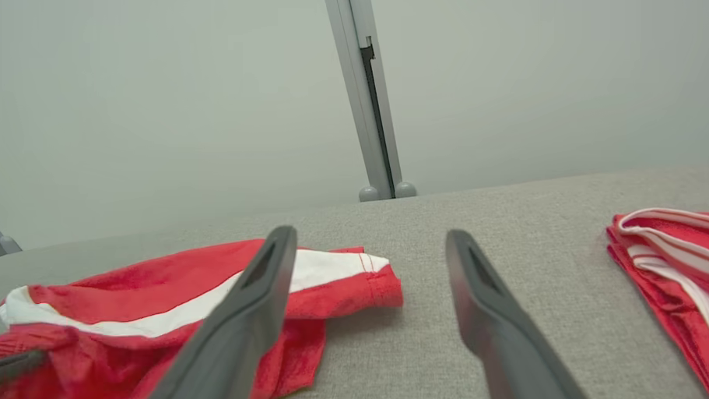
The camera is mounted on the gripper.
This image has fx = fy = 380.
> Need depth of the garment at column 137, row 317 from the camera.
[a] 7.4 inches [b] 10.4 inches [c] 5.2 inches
[b] 10.4 inches
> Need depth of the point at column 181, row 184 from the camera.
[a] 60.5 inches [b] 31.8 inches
[b] 31.8 inches
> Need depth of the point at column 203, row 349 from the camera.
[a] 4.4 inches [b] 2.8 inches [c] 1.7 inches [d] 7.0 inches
[b] 2.8 inches
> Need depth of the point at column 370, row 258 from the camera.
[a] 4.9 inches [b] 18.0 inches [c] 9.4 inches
[c] 9.4 inches
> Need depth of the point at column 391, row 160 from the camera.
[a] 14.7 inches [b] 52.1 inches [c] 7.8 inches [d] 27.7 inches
[d] 27.7 inches
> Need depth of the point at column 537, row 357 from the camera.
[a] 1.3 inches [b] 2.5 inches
[b] 2.5 inches
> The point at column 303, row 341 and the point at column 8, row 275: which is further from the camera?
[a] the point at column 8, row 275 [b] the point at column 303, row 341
[a] the point at column 8, row 275
